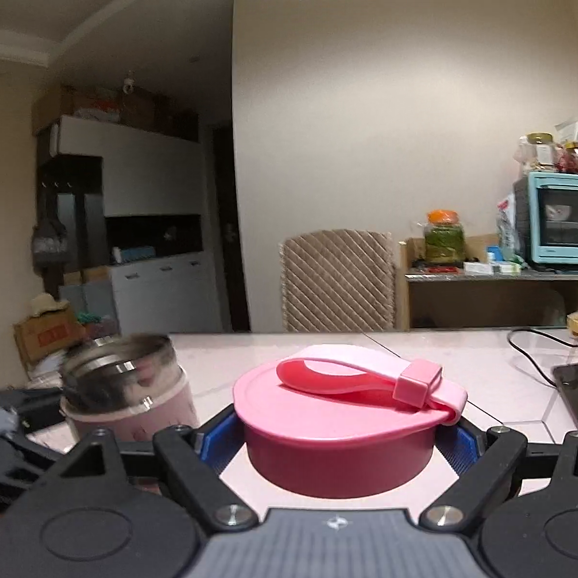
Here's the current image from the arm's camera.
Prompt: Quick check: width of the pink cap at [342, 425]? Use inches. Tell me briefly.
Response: The width of the pink cap at [342, 425] is 2.8 inches.

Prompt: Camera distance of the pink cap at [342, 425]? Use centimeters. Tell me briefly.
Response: The range from the camera to the pink cap at [342, 425] is 10.9 centimeters.

